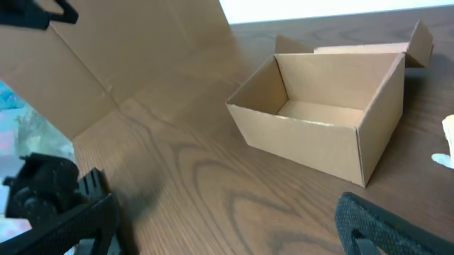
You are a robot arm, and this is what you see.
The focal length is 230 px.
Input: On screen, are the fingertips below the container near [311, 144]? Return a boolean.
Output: True
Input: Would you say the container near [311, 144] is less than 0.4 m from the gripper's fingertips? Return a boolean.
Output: True
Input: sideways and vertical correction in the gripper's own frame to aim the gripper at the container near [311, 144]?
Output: Right by 0.104 m / down by 0.064 m
